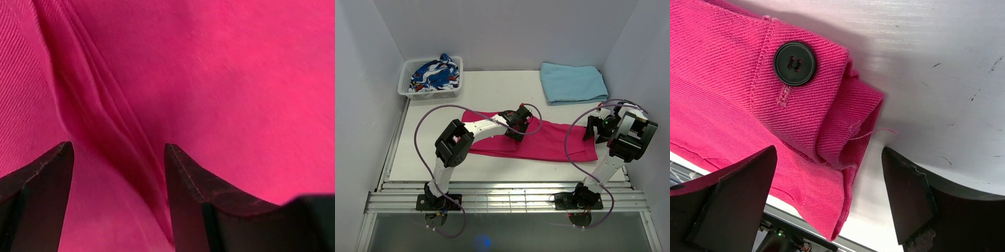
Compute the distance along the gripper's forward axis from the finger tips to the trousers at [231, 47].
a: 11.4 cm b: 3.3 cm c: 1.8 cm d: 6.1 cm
b
